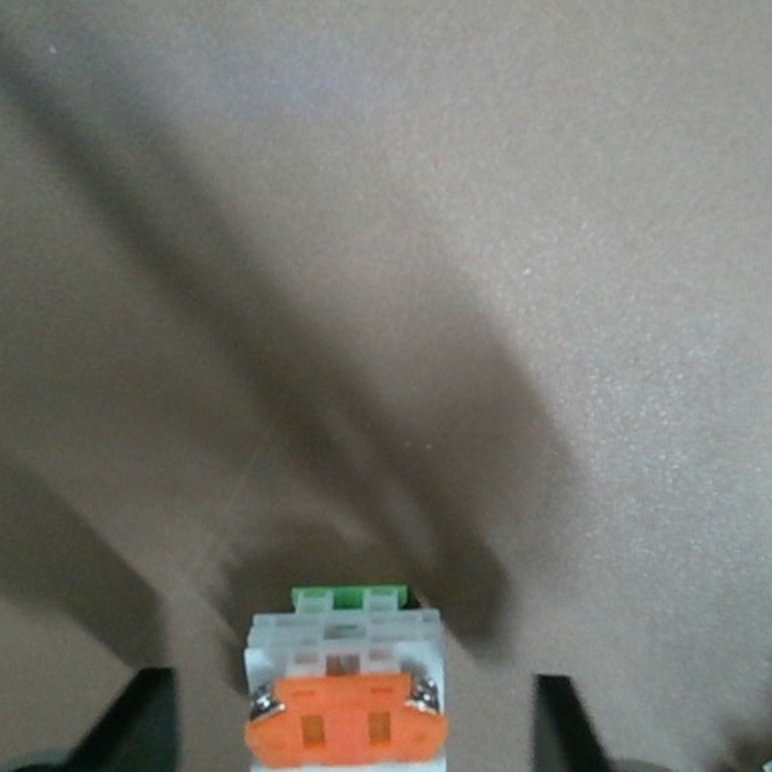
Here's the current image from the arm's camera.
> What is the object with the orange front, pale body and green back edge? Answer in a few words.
A small plastic electrical connector or terminal block
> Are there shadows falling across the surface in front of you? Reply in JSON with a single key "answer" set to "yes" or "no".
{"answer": "yes"}
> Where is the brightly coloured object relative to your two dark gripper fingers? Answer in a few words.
Between the two fingers
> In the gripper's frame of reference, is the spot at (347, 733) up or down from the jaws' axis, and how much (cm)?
1.2 cm up.
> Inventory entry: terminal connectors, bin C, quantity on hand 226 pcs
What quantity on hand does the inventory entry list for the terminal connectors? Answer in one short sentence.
The entry lists 226 pcs on hand.
